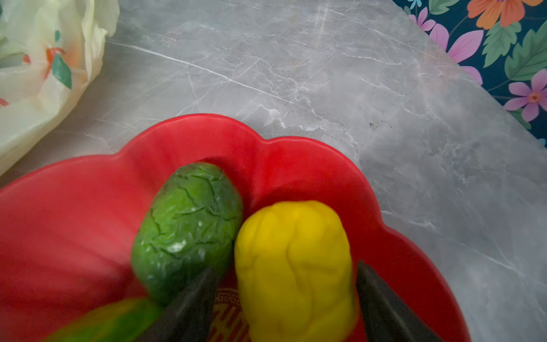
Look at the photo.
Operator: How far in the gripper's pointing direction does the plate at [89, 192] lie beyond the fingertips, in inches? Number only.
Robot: 1.2
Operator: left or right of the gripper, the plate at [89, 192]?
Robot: left
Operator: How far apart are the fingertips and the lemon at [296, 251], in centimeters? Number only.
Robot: 1.8
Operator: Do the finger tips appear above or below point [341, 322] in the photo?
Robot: above
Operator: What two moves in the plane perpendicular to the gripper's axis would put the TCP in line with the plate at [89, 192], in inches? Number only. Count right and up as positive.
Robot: -4.4, 1.0
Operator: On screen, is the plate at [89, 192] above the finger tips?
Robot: yes
